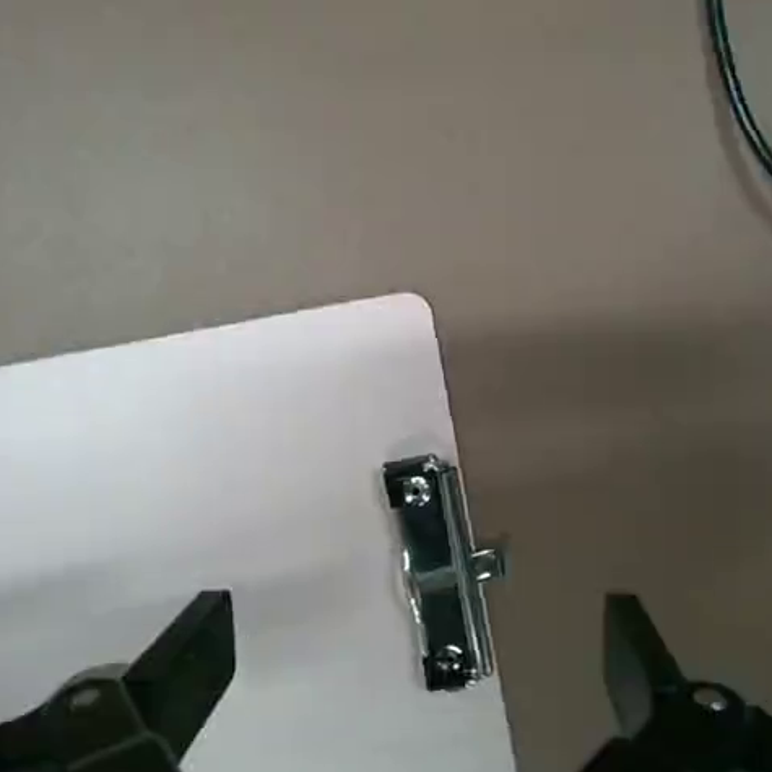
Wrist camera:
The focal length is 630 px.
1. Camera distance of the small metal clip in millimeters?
Close to 248 millimetres.
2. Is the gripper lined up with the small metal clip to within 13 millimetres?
no
